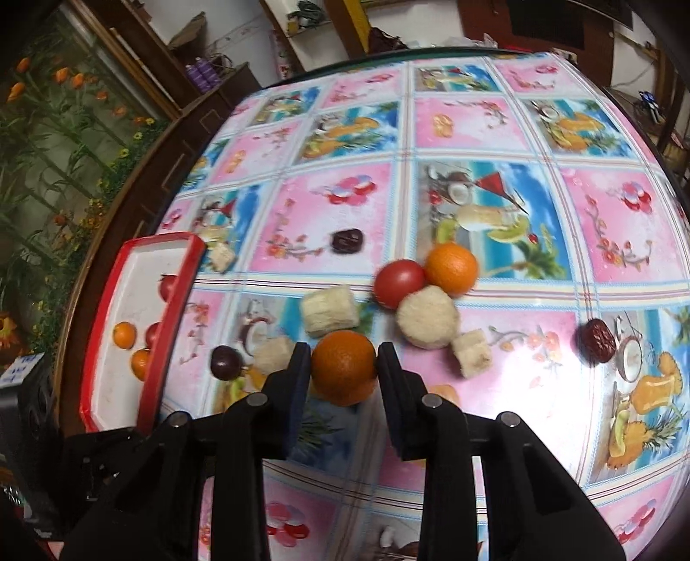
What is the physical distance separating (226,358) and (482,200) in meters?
0.23

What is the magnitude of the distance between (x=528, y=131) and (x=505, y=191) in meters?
0.11

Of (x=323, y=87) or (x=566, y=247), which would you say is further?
(x=323, y=87)

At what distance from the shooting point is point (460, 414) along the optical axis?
0.07 m

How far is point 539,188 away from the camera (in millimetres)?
169

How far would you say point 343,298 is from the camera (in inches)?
6.49

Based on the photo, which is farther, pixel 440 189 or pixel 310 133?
pixel 310 133

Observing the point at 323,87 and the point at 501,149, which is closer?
the point at 501,149

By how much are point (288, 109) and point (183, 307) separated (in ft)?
1.19

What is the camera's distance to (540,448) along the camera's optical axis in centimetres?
4.8

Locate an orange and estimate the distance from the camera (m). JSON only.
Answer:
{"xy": [344, 373], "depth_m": 0.109}

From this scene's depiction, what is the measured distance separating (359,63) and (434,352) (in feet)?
1.83

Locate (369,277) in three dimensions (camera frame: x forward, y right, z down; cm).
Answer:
(19.1, 2.0, -0.5)

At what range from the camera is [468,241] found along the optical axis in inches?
6.93

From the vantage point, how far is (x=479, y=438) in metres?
0.06

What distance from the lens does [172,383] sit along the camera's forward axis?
215 millimetres

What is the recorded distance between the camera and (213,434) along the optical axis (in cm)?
6.5

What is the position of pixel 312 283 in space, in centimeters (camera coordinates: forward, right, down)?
(20.7, -2.3, -0.1)
